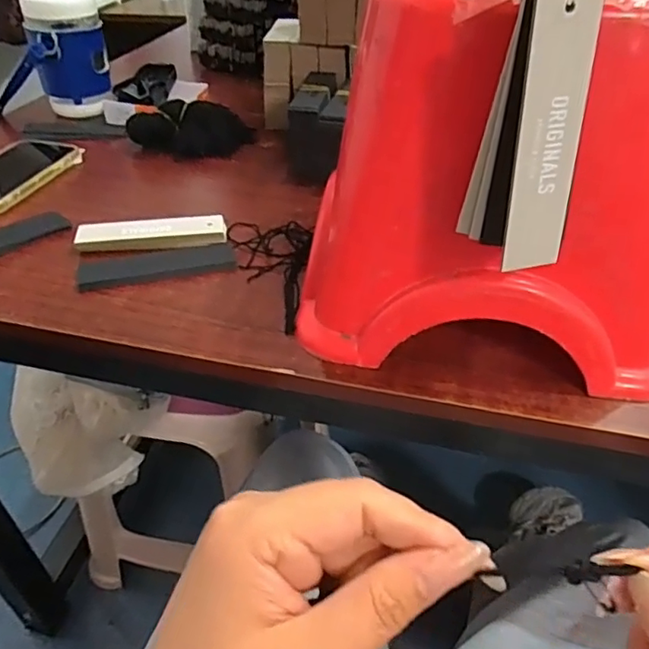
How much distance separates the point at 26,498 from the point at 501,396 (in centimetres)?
107.0

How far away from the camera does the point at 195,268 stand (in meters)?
0.479

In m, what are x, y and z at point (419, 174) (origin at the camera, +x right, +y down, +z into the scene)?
(0.054, -0.086, 0.323)

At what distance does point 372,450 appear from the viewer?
3.687 feet

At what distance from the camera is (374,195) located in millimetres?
346

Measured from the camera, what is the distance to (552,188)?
0.267 metres

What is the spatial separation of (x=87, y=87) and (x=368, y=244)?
23.38 inches

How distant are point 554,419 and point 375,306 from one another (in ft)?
0.432

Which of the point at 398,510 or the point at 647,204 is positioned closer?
the point at 398,510

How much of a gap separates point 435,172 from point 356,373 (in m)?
0.140

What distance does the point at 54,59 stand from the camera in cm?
71.3

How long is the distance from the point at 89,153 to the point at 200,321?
35.0cm

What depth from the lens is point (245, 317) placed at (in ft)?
1.419

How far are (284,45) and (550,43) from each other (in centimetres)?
53.0

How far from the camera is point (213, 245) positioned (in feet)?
1.648

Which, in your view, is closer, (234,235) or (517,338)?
(517,338)

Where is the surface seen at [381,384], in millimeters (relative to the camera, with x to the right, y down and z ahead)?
(38, 39, 371)

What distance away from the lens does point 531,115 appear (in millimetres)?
246

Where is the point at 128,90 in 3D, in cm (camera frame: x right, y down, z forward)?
(-25.6, -30.6, 74.2)

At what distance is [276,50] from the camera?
27.42 inches

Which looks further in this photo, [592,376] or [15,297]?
[15,297]

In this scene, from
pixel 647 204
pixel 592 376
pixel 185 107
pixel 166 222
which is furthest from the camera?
pixel 185 107

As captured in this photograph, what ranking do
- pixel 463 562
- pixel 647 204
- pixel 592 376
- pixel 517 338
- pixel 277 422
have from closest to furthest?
pixel 463 562 → pixel 647 204 → pixel 592 376 → pixel 517 338 → pixel 277 422
